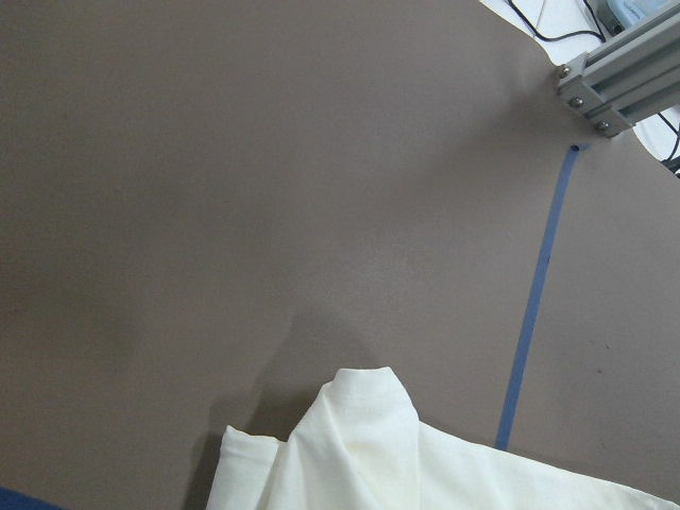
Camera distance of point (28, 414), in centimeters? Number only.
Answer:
20
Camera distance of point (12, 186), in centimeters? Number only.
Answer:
21
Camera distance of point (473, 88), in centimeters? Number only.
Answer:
35
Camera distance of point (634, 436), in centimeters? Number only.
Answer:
36
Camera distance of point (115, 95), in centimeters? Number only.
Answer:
24
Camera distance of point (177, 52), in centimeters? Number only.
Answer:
26
